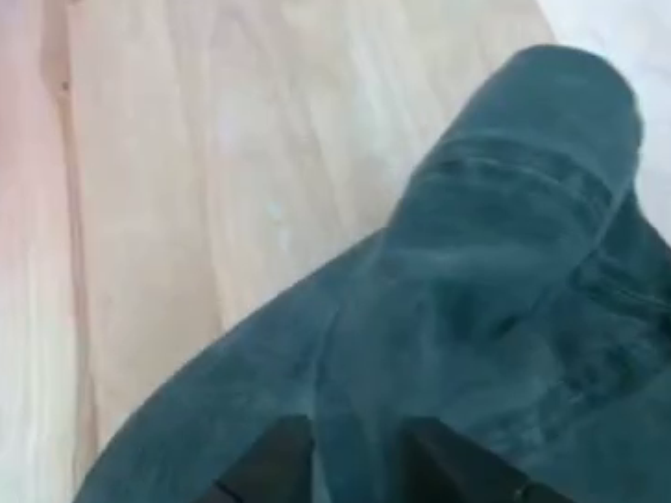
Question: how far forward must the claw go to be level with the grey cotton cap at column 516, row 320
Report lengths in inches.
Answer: 1.9 in

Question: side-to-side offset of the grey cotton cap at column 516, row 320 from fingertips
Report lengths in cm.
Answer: 4.7 cm right

